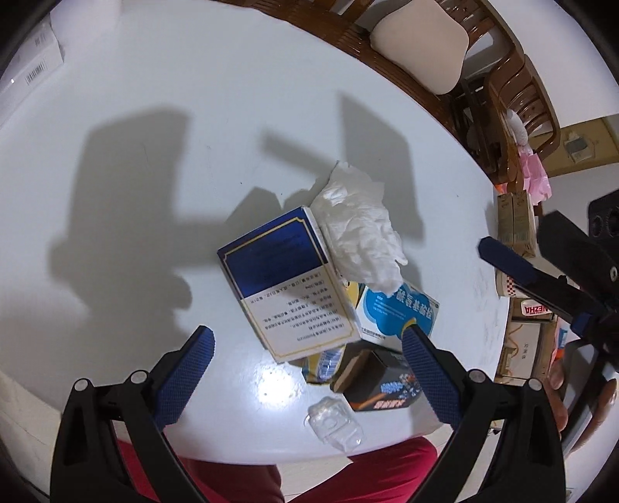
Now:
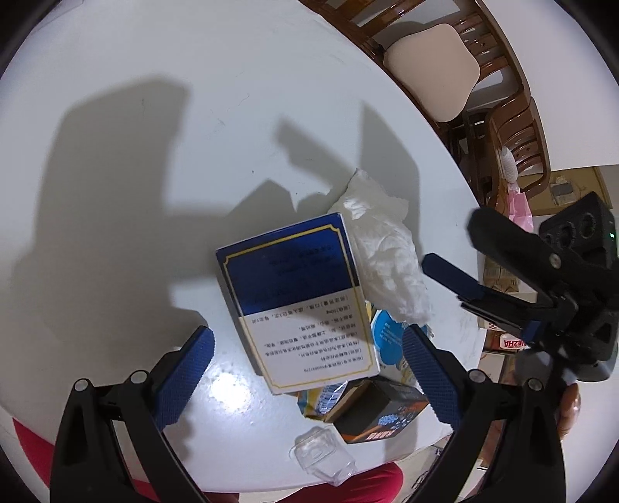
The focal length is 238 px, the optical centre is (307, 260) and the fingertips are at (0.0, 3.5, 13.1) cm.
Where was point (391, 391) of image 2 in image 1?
[390, 360]
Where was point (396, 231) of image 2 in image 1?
[364, 212]
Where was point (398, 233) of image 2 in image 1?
[364, 214]
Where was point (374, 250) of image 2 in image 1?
[342, 232]
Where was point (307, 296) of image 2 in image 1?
[288, 277]
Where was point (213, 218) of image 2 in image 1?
[214, 225]
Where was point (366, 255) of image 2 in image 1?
[335, 237]
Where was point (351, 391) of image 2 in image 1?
[353, 361]
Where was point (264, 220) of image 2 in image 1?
[254, 221]
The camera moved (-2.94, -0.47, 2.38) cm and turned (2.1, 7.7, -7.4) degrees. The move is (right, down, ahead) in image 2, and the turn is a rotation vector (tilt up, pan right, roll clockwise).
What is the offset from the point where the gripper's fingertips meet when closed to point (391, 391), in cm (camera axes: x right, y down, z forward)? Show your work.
Match in image 1: (390, 360)
Lens distortion: too large to triangulate
Depth by eye ≈ 14.4 cm
Right of the camera ≈ 6.0 cm
Down from the camera ≈ 9.4 cm
From the fingertips = (right, down, depth) - fingertips = (6.0, 9.4, 14.4) - (0.0, 3.5, 13.1) = (6.0, 5.9, 1.3) cm
Would the fingertips close on that exact spot? no
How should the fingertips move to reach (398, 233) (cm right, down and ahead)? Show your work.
Match in image 1: (364, 214)
Lens distortion: small
Without the rotation = (364, 214) rotated by (-2.1, -7.7, 7.4) degrees = (336, 229)
Shift in x = 336 - 398 = -62 px
Pixels from centre = 336 - 307 = 29 px
Depth = (focal length × move right - pixels from centre × move ahead) / shift = (238 × (-2.94) - 29 × 2.38) / (-62) = (-699.72 - 69.02) / (-62) = -768.74 / (-62) = 12.4 cm
Right of the camera ≈ 5.0 cm
Down from the camera ≈ -1.5 cm
From the fingertips = (right, down, depth) - fingertips = (5.0, -1.5, 12.4) - (0.0, 3.5, 13.1) = (5.0, -5.0, -0.7) cm
Would the fingertips close on that exact spot? no
